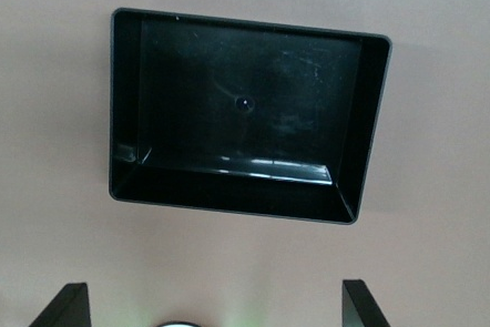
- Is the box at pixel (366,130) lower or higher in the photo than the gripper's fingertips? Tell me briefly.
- In the photo, the box at pixel (366,130) appears higher than the gripper's fingertips.
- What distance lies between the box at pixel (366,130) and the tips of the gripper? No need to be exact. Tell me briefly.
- The distance separating the box at pixel (366,130) from the fingertips is 0.41 meters.
